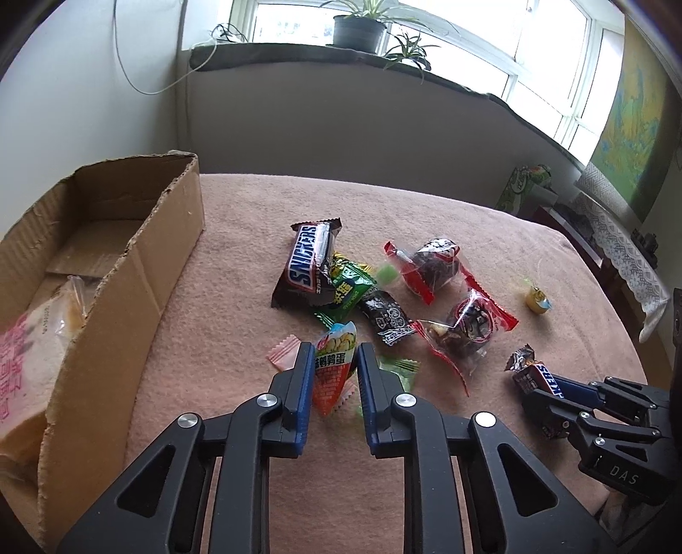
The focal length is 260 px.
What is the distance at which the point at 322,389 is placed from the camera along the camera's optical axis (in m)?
0.115

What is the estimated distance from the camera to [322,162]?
682 mm

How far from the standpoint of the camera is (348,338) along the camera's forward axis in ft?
0.410

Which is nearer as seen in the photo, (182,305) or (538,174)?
(182,305)

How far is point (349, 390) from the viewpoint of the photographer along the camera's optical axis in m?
0.132

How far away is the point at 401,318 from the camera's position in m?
0.163

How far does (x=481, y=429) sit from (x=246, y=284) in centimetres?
15.6

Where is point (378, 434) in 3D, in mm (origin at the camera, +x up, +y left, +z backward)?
(-46, -13, -70)

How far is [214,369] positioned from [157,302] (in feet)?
0.170

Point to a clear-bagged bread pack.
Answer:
(30, 341)

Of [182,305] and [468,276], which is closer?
[182,305]

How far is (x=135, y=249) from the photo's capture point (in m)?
0.093

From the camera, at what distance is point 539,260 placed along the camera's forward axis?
27.8 centimetres

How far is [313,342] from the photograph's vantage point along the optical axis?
0.493ft

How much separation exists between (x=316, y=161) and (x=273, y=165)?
120 millimetres

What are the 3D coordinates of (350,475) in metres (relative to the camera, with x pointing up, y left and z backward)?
(-0.090, -0.007, -0.099)

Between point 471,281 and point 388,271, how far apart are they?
0.071 meters

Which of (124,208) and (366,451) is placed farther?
(124,208)
